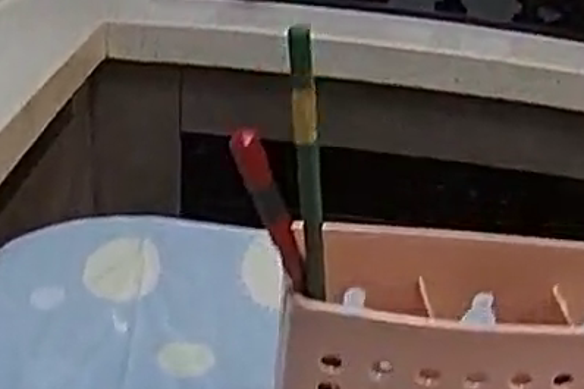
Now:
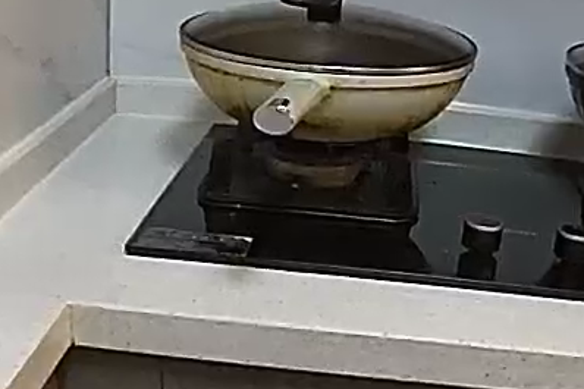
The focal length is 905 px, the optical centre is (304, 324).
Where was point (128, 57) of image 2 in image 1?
out of view
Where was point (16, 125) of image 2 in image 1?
out of view
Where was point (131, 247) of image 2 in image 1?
out of view
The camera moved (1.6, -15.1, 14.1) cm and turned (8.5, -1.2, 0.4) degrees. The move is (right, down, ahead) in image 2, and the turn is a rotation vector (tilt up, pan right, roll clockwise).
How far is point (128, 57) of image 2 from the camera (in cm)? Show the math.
Match in image 1: out of view, so can't triangulate
Estimated depth ~ 123.5 cm
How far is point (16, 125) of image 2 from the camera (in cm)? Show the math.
Match in image 1: out of view, so can't triangulate
Estimated depth ~ 93.5 cm
